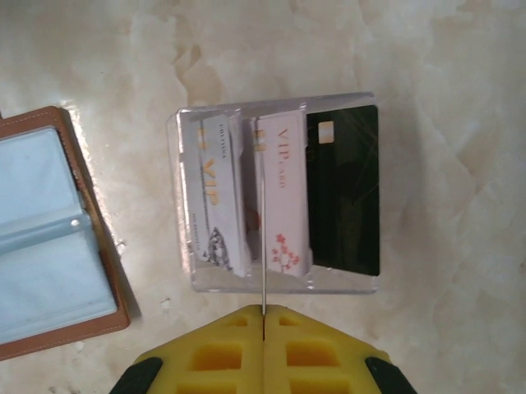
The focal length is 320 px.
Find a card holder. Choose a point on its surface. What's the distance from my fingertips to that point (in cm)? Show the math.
Where the fingertips would meet: at (265, 322), depth ≈ 9.3 cm
Card holder: at (61, 293), depth ≈ 21.6 cm
Forward = object depth - fingertip depth = 21.6 - 9.3 = 12.3 cm
Right of the fingertips ≈ -13.7 cm
Down from the fingertips ≈ 2.7 cm
Total distance = sqrt(forward^2 + right^2 + down^2) = sqrt(12.3^2 + (-13.7)^2 + 2.7^2) = 18.6 cm
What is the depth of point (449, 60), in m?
0.21
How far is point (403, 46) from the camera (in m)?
0.21
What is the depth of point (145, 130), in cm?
21.7
